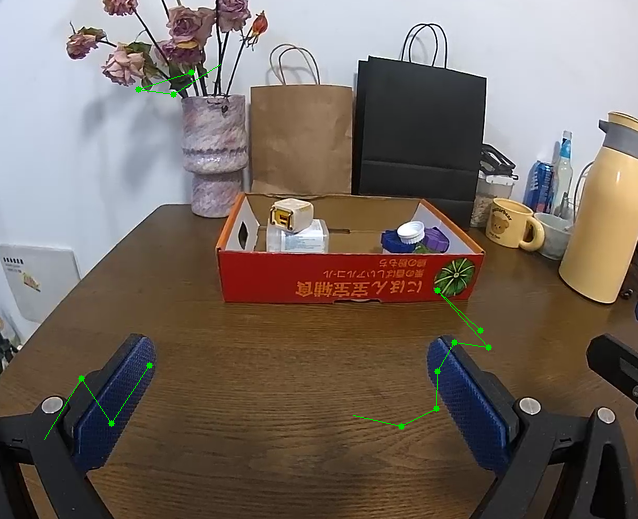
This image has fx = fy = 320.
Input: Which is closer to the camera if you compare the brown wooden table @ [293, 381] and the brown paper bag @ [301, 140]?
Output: The brown wooden table.
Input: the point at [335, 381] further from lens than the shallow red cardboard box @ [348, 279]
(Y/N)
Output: N.
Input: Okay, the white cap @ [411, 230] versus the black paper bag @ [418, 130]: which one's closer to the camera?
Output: Should be the white cap.
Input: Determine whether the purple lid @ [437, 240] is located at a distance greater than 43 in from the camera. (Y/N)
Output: N.
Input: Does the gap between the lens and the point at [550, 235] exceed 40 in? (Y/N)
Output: N.
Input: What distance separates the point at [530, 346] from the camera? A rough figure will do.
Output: Its depth is about 12 in.
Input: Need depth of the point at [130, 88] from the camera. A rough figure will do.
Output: 22 in from the camera.
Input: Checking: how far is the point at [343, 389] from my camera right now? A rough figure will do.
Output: It's 11 in away.
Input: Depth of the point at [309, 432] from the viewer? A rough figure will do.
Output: 9 in from the camera.
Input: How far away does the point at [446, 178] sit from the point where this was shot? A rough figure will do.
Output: Its depth is about 23 in.
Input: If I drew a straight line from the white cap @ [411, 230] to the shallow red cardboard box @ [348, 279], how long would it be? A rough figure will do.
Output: roughly 6 in
